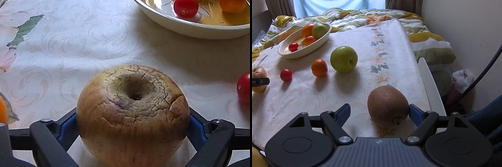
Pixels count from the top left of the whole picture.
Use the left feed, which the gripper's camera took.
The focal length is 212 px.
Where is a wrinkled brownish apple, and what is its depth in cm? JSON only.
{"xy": [132, 115], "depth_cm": 10.0}
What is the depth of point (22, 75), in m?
0.205
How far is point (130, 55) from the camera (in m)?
0.214
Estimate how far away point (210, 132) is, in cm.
9.5
